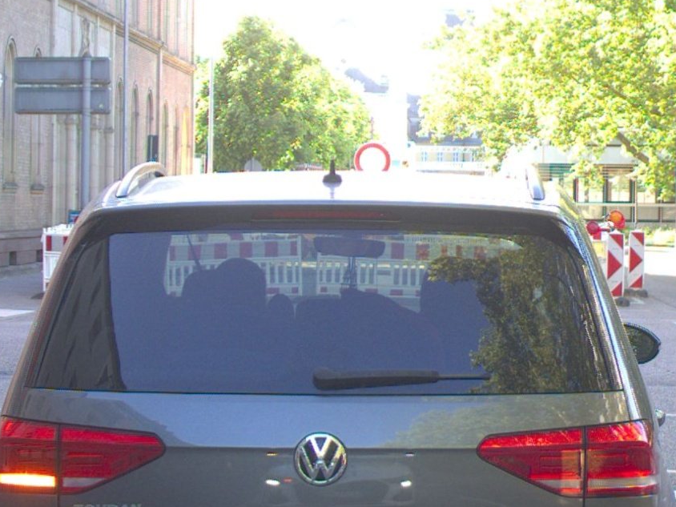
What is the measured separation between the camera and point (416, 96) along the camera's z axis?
1718 inches

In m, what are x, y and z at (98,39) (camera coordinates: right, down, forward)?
(-5.29, -4.71, 60.90)

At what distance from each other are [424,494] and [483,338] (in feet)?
1.25

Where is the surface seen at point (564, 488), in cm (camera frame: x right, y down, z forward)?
(51, 52, 613)

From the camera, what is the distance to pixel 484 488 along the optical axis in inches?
239

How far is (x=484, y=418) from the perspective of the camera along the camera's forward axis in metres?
6.14

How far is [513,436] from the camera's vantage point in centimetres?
618

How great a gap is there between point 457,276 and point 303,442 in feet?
1.82

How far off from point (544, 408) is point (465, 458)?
0.21 metres

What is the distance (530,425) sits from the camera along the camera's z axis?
6135 mm

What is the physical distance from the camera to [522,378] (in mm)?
6199

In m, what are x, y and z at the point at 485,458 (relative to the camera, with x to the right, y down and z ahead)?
(0.33, 0.45, 6.10)

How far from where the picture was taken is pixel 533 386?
624 centimetres

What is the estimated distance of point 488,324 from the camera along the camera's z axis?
242 inches

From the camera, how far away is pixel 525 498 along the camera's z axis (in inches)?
239
